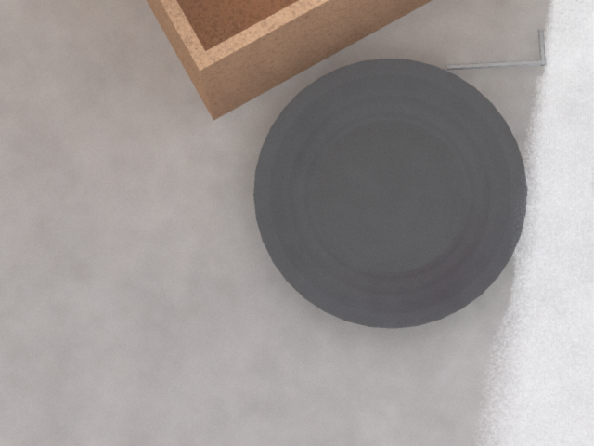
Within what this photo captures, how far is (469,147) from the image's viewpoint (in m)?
1.572

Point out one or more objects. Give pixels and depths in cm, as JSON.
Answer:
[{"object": "plate", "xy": [390, 193], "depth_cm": 157.2}]

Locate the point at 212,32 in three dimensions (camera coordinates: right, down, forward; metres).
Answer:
(-0.064, -0.143, 1.594)

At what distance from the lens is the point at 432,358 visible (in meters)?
1.558

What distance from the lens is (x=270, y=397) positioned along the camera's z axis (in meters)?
1.555

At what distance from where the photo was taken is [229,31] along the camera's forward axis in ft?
5.228

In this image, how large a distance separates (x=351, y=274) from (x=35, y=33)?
0.300 m

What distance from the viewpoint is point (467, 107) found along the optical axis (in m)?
1.568

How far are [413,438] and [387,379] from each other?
1.84 inches

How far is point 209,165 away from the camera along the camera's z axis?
1582mm

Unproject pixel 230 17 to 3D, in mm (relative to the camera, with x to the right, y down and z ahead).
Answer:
(-50, -155, 1595)

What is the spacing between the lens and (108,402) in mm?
1557

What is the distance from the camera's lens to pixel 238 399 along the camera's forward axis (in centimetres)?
155.6

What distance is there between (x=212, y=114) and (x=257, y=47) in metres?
0.132

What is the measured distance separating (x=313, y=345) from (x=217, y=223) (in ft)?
0.377
